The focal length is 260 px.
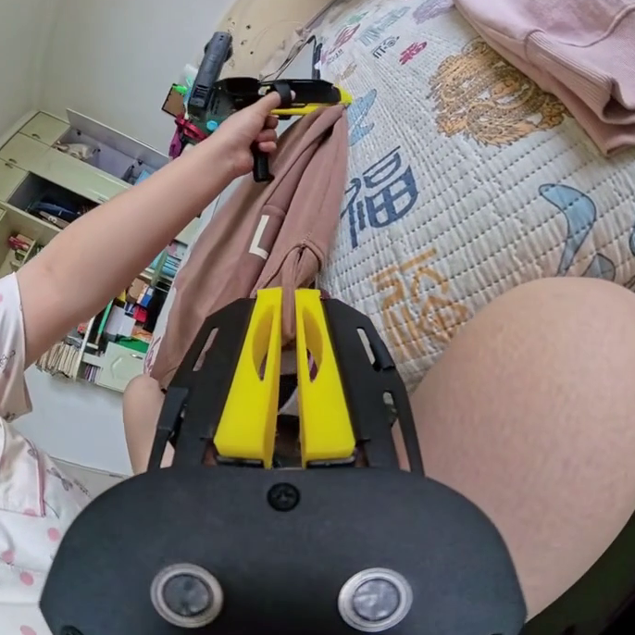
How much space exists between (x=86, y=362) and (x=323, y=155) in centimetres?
260.2

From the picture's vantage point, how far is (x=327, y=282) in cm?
23.9

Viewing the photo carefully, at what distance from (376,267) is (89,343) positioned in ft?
8.668

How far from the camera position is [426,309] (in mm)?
165

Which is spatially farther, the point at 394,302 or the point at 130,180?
the point at 130,180

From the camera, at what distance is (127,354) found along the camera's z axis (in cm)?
202.3

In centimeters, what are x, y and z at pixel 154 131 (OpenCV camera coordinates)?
(-176.1, -203.0, 203.9)

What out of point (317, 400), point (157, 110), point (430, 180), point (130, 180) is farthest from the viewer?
point (130, 180)

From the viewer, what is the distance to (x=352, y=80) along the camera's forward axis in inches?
13.03

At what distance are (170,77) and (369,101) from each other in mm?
2711

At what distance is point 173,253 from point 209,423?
307.6cm

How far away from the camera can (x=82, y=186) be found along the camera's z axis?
1.784 meters

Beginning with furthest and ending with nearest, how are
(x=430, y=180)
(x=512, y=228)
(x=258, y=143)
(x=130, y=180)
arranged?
(x=130, y=180) → (x=258, y=143) → (x=430, y=180) → (x=512, y=228)

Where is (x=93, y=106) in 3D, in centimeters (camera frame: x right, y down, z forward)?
(-244.6, -231.9, 156.8)

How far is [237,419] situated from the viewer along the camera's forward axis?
6.6 cm

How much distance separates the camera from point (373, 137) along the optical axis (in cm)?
24.5

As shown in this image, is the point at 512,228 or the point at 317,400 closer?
the point at 317,400

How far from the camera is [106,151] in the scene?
2.108 metres

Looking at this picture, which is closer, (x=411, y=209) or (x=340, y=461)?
(x=340, y=461)

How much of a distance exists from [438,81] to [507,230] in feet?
0.630

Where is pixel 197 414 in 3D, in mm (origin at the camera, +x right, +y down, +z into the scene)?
(-33, 28, 65)

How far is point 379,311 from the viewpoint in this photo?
0.190 metres

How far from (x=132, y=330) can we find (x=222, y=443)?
295.3 centimetres
